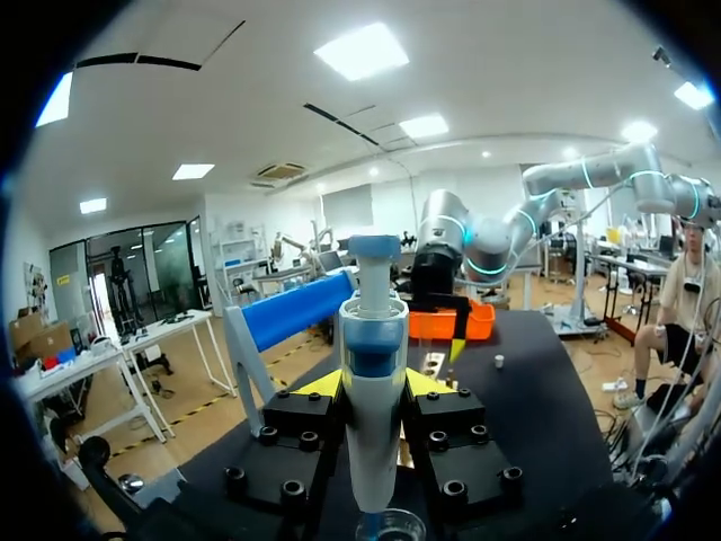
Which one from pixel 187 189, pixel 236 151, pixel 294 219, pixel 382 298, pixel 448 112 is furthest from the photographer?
pixel 294 219

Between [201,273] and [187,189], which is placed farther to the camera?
[201,273]

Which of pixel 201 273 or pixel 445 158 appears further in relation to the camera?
pixel 201 273

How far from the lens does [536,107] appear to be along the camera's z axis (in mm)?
1853

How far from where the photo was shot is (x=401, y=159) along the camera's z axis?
13.290 ft

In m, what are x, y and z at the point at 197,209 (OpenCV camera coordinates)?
(-3.772, -1.572, 3.982)

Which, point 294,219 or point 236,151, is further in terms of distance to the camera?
point 294,219

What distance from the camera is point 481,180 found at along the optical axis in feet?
15.164

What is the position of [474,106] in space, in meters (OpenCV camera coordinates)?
(1.258, -2.151, 2.149)

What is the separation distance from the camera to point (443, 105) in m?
2.199

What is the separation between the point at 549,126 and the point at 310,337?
4626mm

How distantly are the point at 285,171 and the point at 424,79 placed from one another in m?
3.142

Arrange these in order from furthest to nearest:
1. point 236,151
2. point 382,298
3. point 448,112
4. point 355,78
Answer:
point 236,151 → point 448,112 → point 355,78 → point 382,298

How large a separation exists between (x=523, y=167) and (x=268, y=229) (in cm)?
610.9

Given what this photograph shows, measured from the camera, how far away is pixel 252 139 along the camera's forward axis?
7.830 feet

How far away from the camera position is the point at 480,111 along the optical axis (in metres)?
2.250

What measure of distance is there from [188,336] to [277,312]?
4.121 metres

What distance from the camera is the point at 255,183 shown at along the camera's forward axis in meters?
4.143

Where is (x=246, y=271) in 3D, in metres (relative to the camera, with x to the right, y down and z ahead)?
(-2.621, -0.222, 4.486)

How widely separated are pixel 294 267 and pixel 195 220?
299.3cm

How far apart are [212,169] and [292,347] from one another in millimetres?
3023

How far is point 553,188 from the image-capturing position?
552 mm

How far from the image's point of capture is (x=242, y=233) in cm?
426.3
